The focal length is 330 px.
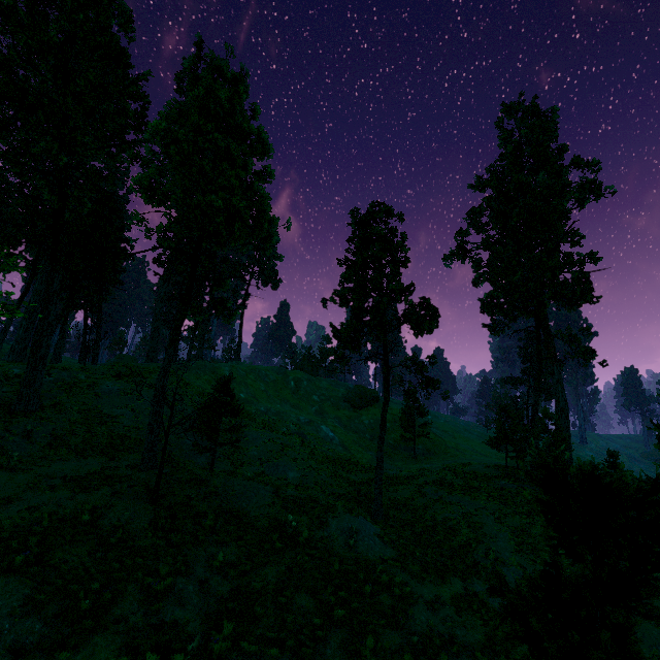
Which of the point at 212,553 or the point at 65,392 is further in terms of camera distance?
the point at 65,392

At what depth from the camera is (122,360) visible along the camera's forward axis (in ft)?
232

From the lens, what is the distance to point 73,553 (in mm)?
9148

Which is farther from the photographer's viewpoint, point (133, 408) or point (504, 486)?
point (504, 486)

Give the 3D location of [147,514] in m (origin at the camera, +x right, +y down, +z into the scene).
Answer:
(-6.26, 6.33, 11.34)

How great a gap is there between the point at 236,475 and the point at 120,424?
37.1 ft

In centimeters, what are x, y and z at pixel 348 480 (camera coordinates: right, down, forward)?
(166, 1381, 3038)

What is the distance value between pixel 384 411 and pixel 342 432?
20348 millimetres

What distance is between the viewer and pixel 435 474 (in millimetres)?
31250

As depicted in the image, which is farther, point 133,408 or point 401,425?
point 401,425

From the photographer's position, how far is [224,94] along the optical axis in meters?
17.4

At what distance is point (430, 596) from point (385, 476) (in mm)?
22060

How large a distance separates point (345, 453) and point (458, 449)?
18.2 metres

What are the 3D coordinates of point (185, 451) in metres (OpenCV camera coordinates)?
(-10.26, 8.58, 23.38)

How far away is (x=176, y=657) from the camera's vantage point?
711cm

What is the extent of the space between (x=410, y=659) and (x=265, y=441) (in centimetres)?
2273

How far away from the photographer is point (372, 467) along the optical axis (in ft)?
119

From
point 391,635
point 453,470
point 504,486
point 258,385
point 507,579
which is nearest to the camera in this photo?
point 391,635

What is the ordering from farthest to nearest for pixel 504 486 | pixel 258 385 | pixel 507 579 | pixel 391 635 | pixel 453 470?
pixel 258 385 → pixel 453 470 → pixel 504 486 → pixel 507 579 → pixel 391 635

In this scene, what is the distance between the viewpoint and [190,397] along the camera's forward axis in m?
30.4

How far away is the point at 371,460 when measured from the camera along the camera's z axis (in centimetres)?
3875

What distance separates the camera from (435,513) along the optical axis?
914 inches

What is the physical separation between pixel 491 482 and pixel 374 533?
53.6 ft
